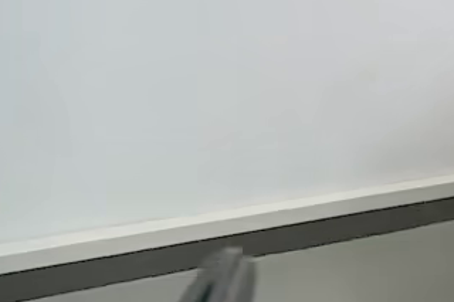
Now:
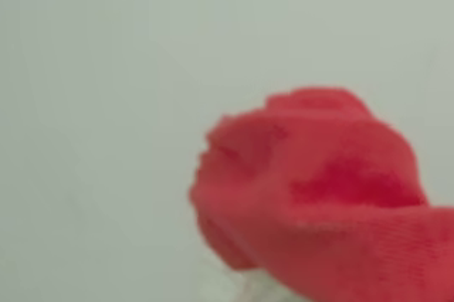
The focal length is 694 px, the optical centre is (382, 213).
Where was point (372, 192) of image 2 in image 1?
moved
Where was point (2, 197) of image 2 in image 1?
out of view
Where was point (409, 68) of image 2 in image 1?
out of view
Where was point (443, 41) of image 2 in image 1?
out of view
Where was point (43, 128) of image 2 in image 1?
out of view
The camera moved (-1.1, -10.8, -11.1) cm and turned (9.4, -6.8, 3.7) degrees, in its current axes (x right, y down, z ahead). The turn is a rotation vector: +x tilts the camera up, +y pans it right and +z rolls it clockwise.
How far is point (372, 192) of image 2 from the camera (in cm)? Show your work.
Same point in image 1: it moved, so can't triangulate
Estimated depth: about 9.0 cm
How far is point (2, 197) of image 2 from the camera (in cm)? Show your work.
Same point in image 1: out of view, so can't triangulate
Estimated depth: about 56.3 cm
